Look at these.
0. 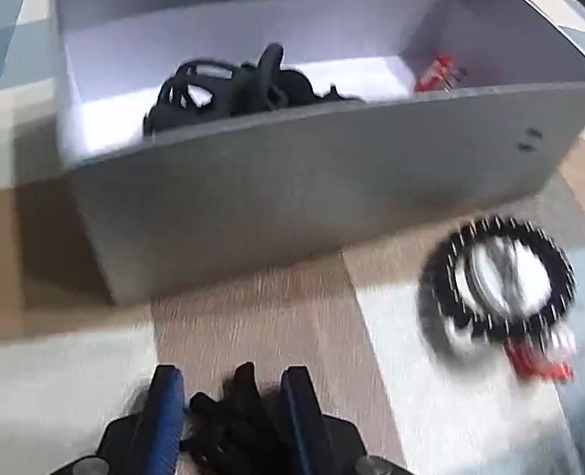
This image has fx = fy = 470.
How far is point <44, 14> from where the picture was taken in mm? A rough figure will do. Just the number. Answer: 215
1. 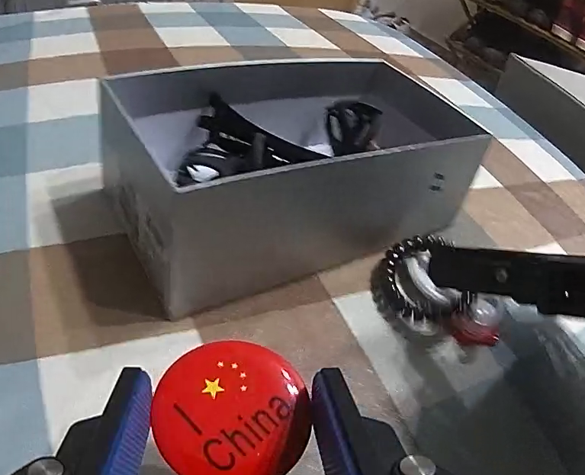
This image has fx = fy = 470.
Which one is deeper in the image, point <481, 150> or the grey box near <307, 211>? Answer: point <481, 150>
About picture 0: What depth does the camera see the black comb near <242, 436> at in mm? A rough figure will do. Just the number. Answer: 107
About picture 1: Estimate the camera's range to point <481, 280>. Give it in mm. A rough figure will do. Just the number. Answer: 177
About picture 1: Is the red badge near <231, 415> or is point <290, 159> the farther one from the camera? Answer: point <290, 159>
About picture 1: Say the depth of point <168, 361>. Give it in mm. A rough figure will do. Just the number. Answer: 167
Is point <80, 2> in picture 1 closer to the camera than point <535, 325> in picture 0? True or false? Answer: False
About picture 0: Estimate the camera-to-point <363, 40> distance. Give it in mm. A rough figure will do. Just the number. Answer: 205
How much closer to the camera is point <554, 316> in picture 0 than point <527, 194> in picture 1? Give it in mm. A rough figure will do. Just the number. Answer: 211
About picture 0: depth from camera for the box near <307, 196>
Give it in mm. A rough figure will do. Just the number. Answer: 120
